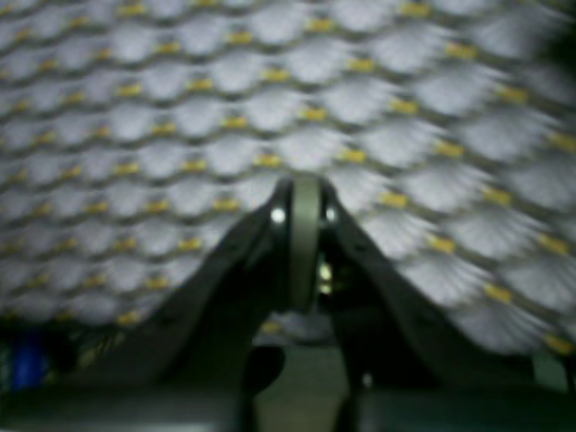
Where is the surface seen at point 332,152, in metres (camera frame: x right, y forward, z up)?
(0.019, 0.141, 0.028)

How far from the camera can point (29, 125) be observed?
0.612ft

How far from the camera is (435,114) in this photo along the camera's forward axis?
12.9cm

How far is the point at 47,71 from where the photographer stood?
182 mm

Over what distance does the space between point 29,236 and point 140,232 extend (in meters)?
0.077

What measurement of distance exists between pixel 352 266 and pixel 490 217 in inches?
3.02

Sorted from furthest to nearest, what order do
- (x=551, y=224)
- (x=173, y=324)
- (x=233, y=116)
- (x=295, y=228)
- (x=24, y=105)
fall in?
(x=24, y=105)
(x=233, y=116)
(x=551, y=224)
(x=295, y=228)
(x=173, y=324)

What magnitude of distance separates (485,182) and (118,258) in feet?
0.579

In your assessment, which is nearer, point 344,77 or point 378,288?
point 378,288

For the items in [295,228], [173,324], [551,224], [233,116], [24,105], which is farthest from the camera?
[24,105]

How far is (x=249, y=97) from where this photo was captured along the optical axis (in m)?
0.151

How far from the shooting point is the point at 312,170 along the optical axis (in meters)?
0.144

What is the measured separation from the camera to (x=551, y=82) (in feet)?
0.387

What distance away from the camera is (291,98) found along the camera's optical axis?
14.6cm

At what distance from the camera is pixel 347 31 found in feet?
0.456

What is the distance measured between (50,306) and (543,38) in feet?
0.880

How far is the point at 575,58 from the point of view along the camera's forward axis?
0.379 ft

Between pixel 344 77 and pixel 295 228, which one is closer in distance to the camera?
pixel 295 228

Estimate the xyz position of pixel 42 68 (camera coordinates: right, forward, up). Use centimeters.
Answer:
(-13.6, 18.3, 8.1)

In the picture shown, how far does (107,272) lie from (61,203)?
48 mm

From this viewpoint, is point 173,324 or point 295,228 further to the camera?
point 295,228

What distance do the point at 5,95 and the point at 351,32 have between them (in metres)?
0.198

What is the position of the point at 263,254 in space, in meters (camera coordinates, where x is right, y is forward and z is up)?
(-0.007, 0.091, -0.011)
